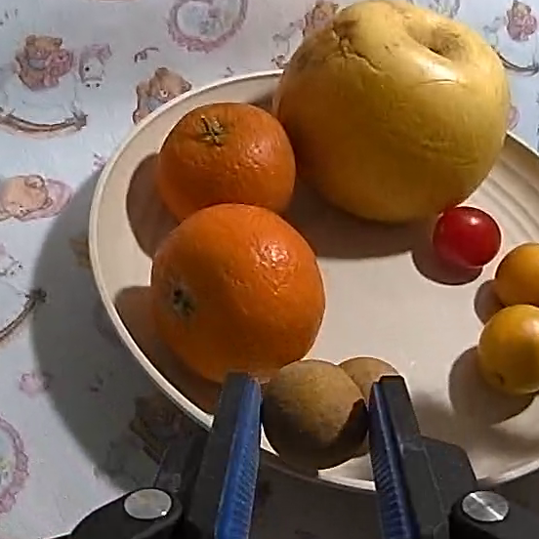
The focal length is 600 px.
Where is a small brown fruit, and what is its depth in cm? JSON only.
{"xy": [312, 406], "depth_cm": 11.9}
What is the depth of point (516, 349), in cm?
17.6
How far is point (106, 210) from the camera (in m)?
0.19
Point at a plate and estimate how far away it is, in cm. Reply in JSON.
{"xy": [394, 306], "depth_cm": 20.8}
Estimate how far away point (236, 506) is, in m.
0.08
